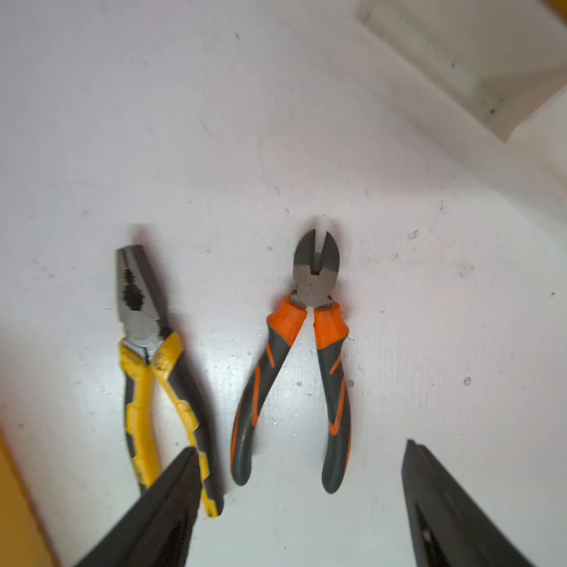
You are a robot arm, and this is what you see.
the pliers at 314,270 lateral displacement ... 0.1 cm right
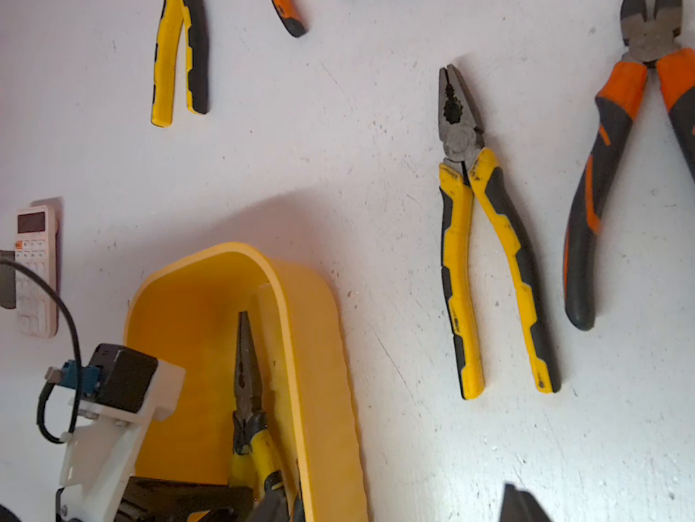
the shallow yellow tray at 191,301 lateral displacement ... 17.0 cm left
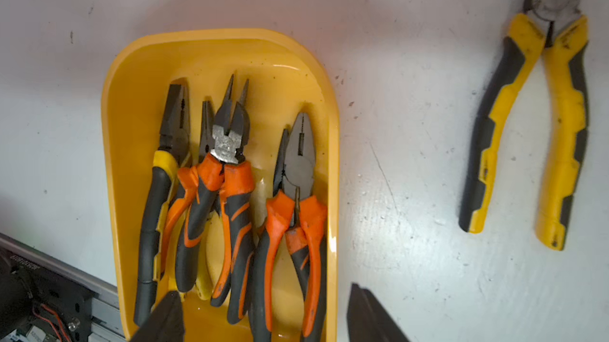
the pliers at 549,32 lateral displacement ... 15.0 cm right
